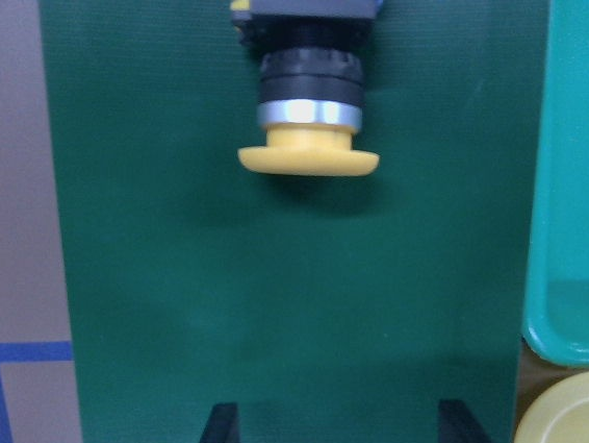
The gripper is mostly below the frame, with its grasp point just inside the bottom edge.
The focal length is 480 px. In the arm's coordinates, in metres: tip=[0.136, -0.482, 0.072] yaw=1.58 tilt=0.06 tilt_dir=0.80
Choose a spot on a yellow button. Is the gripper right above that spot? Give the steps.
Yellow button: pixel (310, 158)
Spot straight below the gripper: (334, 412)
Error right in the image ≈ -0.008 m
Error up in the image ≈ 0.086 m
Image right, in the arm's axes = (cos(yaw), sin(yaw)) = (cos(1.58), sin(1.58)) = (-0.009, 1.000)
Image up, in the arm's axes = (-sin(yaw), cos(yaw)) = (-1.000, -0.009)
Move = error right * image right + error up * image up = -0.008 * (-0.009, 1.000) + 0.086 * (-1.000, -0.009) = (-0.086, -0.009) m
New position = tip + move = (0.136, -0.482) + (-0.086, -0.009) = (0.050, -0.491) m
Length of the move = sqrt((-0.086)^2 + (-0.009)^2) = 0.086 m
Lined up (within 0.02 m)? 0.086 >= 0.02, so no
